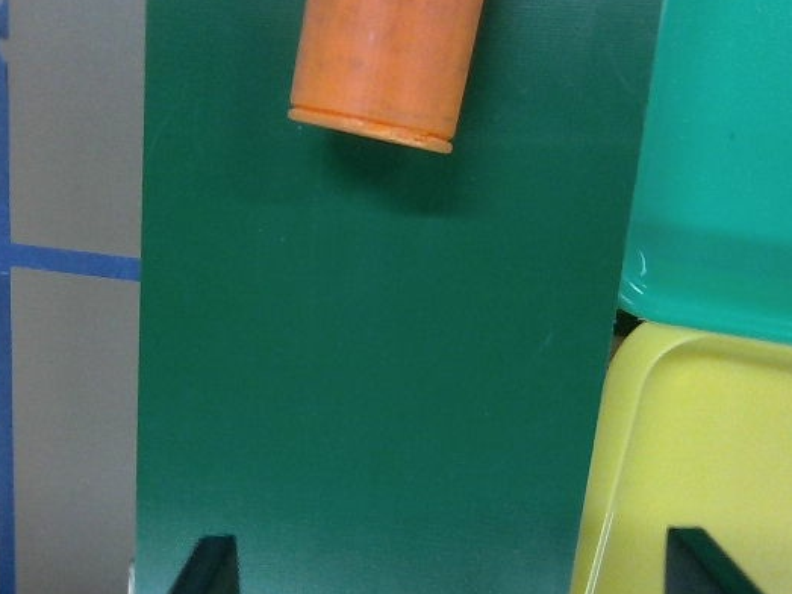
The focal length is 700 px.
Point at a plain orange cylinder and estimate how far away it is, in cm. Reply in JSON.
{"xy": [394, 6], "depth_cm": 17.1}
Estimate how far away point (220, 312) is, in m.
0.223
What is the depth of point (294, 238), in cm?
21.8
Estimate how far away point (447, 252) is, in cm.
21.6
